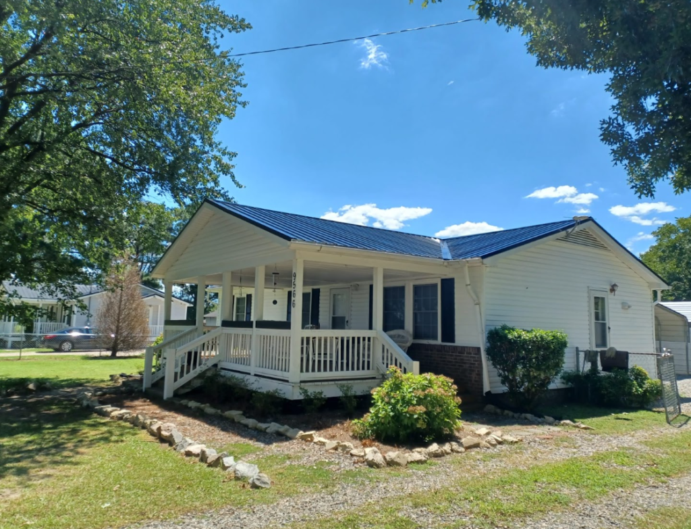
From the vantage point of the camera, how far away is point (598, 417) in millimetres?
9414

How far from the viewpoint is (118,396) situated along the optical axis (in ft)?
36.6

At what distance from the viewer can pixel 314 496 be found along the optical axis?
4707 millimetres

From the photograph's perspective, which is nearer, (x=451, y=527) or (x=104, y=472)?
(x=451, y=527)

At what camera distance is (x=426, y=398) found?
6879 millimetres

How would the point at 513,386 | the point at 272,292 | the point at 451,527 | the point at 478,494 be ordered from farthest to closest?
the point at 272,292 → the point at 513,386 → the point at 478,494 → the point at 451,527

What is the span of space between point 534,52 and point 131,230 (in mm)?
12741

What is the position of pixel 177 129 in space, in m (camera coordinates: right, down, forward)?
(-5.02, -4.04, 14.21)

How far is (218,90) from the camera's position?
15547 mm

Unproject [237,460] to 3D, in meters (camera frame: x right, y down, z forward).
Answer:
(-1.36, 2.48, 6.01)

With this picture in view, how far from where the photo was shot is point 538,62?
575cm

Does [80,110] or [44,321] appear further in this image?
[44,321]

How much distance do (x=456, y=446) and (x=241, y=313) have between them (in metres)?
14.3

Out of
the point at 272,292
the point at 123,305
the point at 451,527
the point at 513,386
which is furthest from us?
the point at 123,305

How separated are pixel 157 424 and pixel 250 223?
414 cm

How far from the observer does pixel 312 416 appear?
28.1ft

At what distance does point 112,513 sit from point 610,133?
603cm

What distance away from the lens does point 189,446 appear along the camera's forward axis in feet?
20.8

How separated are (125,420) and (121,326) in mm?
17283

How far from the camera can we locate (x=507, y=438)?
7105 mm

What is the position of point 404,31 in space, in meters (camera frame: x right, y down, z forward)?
(1.11, -4.36, 8.90)

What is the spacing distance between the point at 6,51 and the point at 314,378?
9.20 meters

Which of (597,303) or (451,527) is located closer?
(451,527)
